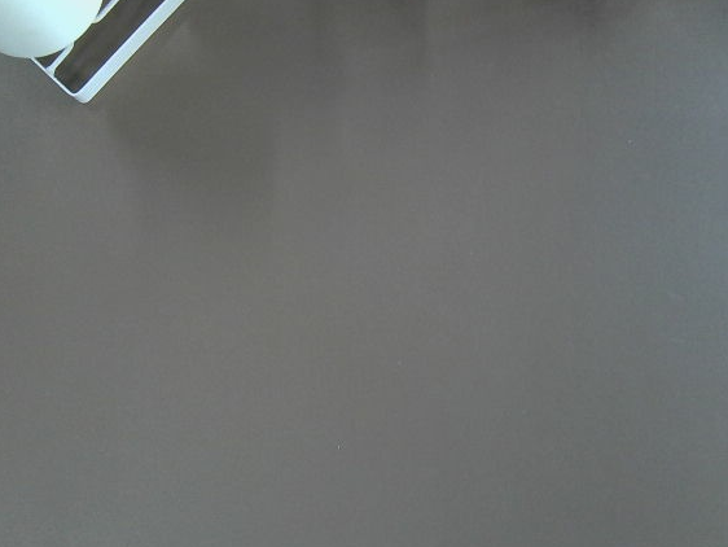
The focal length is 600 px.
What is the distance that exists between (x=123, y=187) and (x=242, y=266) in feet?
0.303

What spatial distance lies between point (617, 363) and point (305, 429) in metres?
0.199

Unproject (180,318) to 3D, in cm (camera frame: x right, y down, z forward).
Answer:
(-11.6, 2.8, 37.9)

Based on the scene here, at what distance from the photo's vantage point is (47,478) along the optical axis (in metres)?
0.372

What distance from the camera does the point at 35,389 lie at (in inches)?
14.76

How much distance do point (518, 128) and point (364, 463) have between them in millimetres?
233

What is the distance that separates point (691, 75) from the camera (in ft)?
1.283

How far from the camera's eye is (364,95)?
38.8 centimetres

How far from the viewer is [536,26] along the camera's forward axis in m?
0.392

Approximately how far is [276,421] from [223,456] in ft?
0.130

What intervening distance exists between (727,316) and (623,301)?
65 mm

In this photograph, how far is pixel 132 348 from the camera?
14.85 inches

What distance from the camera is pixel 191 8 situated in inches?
15.32

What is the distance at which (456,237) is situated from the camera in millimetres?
384

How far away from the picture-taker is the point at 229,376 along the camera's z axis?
37.7 centimetres

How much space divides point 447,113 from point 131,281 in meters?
0.228

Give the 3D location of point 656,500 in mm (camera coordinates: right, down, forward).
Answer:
(180, 141, 376)

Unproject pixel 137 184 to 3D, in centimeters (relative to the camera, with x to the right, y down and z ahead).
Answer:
(-14.5, -5.7, 38.3)
